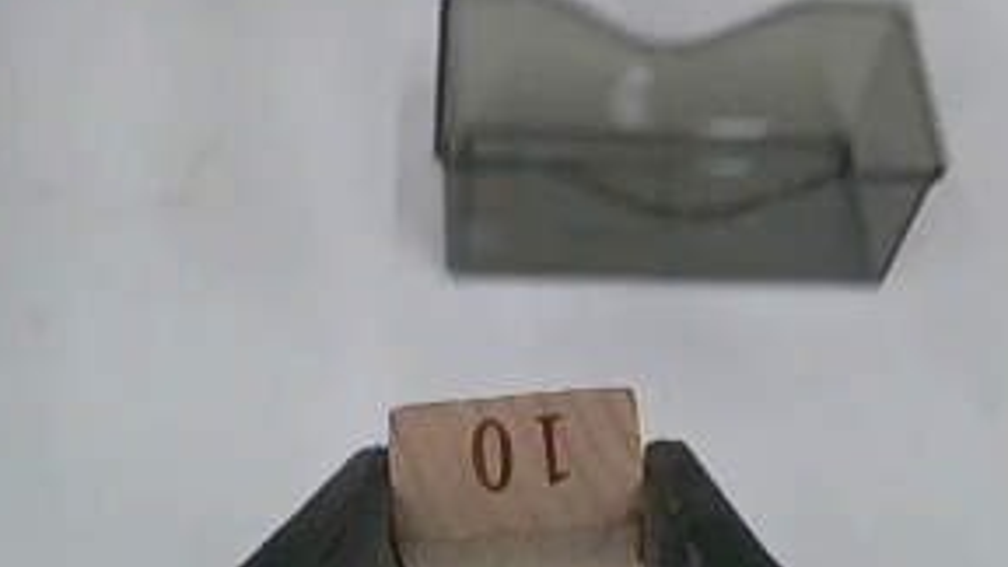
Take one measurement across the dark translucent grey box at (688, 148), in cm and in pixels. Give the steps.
Actual span ~ 8.3 cm
Edge pixels: (684, 277), (693, 43)
Apparent span = sqrt((693 - 684)**2 + (277 - 43)**2) = 234 px
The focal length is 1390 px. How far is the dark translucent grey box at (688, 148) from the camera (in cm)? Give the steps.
Depth = focal length * actual span / apparent span = 1390 * 8.3 / 234 = 49.3 cm
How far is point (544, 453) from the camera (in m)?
0.134
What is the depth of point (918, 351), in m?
0.467
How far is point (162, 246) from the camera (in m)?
0.470
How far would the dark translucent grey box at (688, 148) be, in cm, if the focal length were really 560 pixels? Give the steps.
Depth = focal length * actual span / apparent span = 560 * 8.3 / 234 = 19.9 cm
